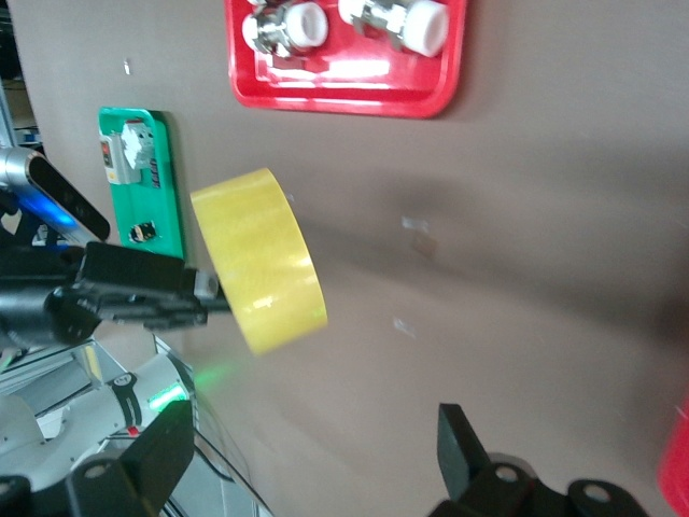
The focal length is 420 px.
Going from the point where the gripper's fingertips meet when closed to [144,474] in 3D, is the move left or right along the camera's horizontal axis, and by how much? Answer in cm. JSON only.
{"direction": "left", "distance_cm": 4.6}

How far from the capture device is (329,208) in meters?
0.53

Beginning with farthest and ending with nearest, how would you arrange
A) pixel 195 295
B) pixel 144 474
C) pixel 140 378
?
1. pixel 140 378
2. pixel 195 295
3. pixel 144 474

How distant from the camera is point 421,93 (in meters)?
0.40

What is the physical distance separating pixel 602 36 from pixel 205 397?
0.99 meters

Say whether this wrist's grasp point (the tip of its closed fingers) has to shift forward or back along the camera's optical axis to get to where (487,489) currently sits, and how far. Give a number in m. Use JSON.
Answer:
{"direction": "back", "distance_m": 0.065}

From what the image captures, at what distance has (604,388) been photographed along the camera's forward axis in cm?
36.9

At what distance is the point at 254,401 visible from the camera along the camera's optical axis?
821mm

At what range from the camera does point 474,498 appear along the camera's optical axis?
0.10 m

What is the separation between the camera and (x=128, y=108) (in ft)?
2.58

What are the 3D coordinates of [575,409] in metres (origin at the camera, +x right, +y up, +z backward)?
(0.217, -0.142, -0.392)

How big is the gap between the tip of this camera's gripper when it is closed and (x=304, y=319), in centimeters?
14.4

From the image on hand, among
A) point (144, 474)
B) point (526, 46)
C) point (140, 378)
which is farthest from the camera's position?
point (140, 378)

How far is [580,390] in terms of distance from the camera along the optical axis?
38.4cm

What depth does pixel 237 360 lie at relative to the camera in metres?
0.82

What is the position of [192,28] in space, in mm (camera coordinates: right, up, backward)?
(-234, 350, -625)

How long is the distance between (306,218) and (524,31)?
0.33 meters

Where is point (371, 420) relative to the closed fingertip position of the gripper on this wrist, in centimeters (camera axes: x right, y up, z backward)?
(4.6, -17.0, -43.3)

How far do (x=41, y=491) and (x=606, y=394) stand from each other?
0.41 meters

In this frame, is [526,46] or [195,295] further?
[195,295]

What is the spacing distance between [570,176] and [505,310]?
0.14 meters

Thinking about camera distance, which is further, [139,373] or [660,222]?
[139,373]

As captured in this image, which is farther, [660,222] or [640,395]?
[640,395]

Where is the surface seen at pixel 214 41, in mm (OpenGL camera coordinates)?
(-191, 315, -596)

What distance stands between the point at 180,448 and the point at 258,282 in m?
0.15

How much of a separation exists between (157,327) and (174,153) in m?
0.43

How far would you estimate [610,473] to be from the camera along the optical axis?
386mm
